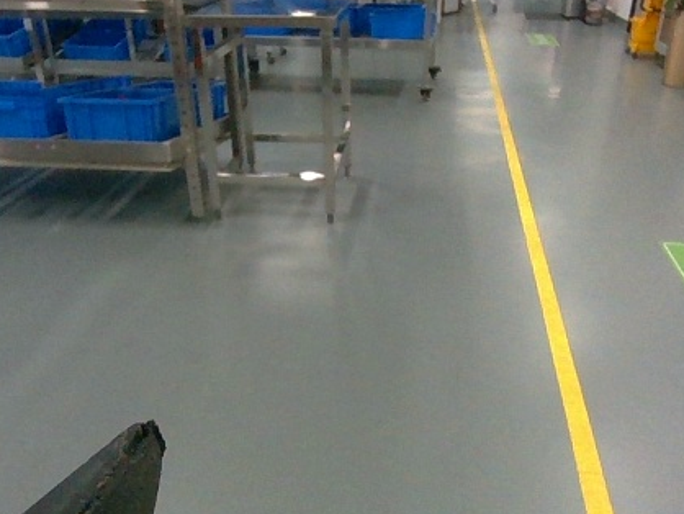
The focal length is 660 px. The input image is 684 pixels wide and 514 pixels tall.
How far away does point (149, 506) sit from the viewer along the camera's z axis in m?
0.097

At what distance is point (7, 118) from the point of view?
2.444m

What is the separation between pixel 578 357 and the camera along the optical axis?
1766 millimetres

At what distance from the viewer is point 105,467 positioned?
8.6 cm
